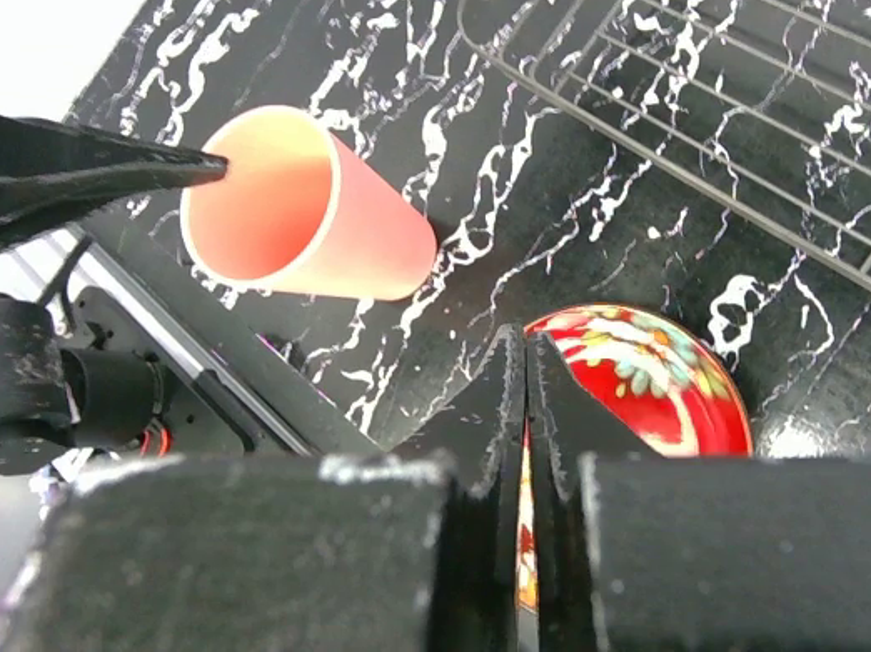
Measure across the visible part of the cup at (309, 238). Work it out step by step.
Real size ≈ 12.0 cm
Endpoints: (205, 147), (379, 299)
Apparent size = √((379 − 205)² + (299 − 147)²) = 231 px
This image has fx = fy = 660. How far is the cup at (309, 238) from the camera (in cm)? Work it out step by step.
Depth = focal length × real size / apparent size = 660 × 12.0 / 231 = 34.3 cm
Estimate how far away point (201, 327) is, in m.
0.460
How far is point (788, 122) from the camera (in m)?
0.359
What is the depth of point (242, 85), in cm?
48.9
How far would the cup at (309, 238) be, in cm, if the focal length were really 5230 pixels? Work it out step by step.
Depth = focal length × real size / apparent size = 5230 × 12.0 / 231 = 271.7 cm
